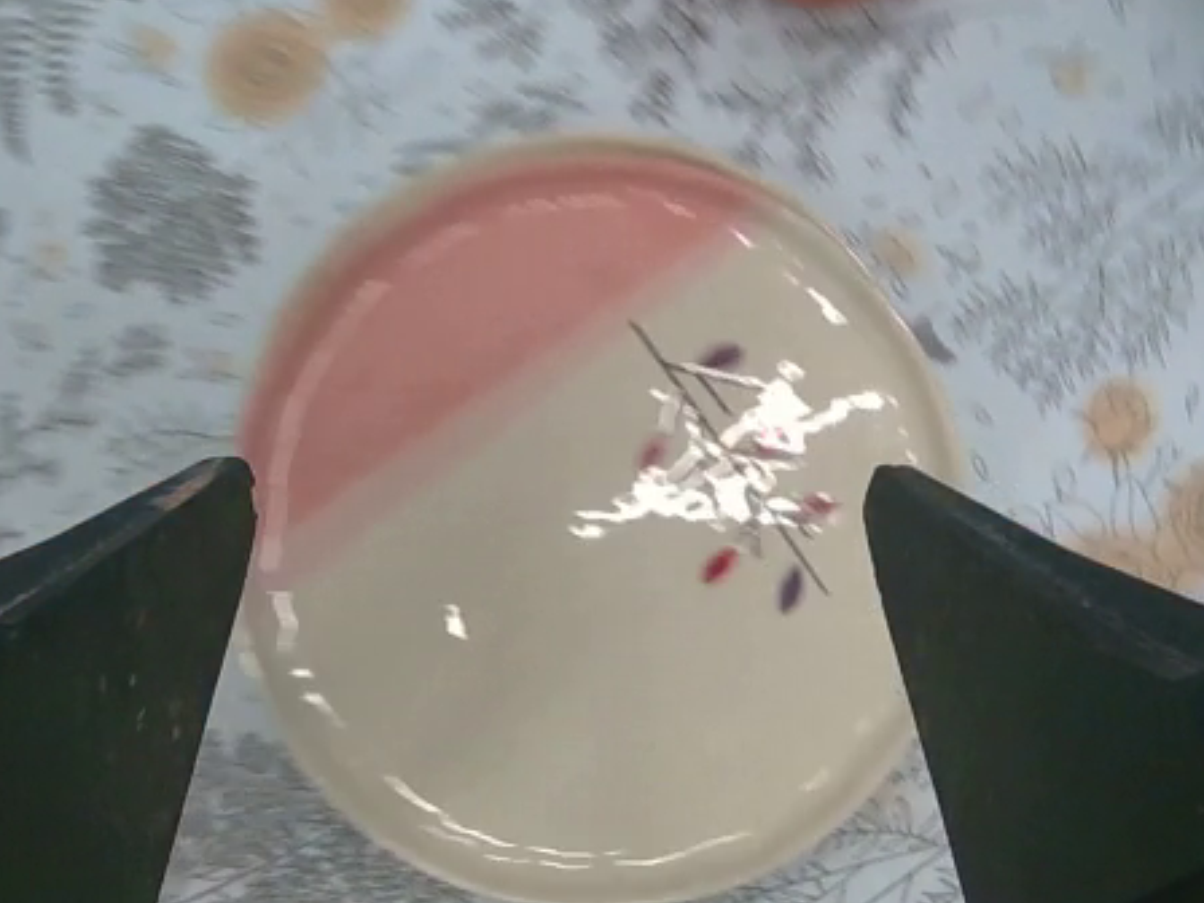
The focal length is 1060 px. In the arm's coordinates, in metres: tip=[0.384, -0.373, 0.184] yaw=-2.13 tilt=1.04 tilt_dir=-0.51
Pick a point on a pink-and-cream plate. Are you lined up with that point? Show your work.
Pink-and-cream plate: at (579, 404)
Spot straight below the gripper: (607, 509)
Offset right in the image ≈ -0.009 m
Offset up in the image ≈ 0.029 m
Image right, in the arm's axes = (cos(yaw), sin(yaw)) = (cos(-2.13), sin(-2.13)) = (-0.531, -0.848)
Image up, in the arm's axes = (-sin(yaw), cos(yaw)) = (0.848, -0.531)
Move = offset right × image right + offset up × image up = -0.009 × (-0.531, -0.848) + 0.029 × (0.848, -0.531) = (0.029, -0.008) m
New position = tip + move = (0.384, -0.373) + (0.029, -0.008) = (0.413, -0.381) m
Distance to move = √(0.029² + (-0.008)²) = 0.030 m
Lined up (within 0.02 m)? 0.030 ≥ 0.02, so no
